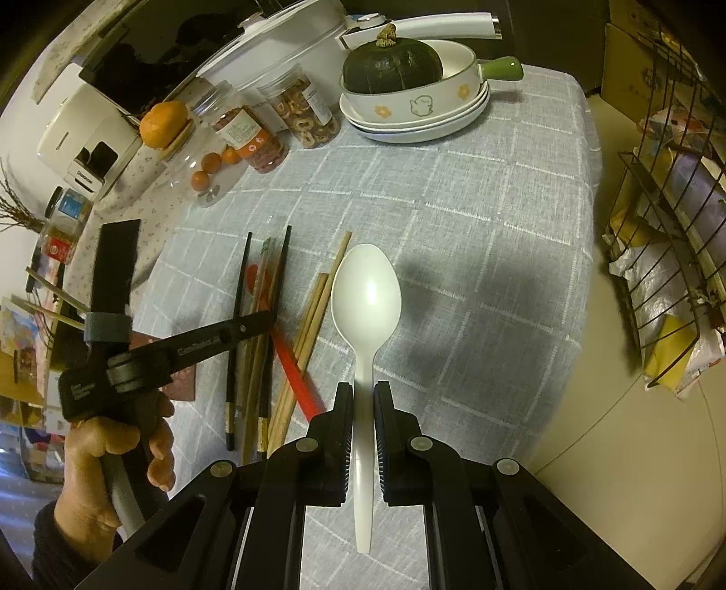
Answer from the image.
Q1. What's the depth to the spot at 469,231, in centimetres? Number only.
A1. 20.7

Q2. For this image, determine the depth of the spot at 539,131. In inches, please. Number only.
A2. 7.8

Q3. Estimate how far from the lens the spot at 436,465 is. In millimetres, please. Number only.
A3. 61

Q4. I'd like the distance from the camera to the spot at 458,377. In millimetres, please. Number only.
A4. 185

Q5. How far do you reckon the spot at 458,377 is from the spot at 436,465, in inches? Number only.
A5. 5.2

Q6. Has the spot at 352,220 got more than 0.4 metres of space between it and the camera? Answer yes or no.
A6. No

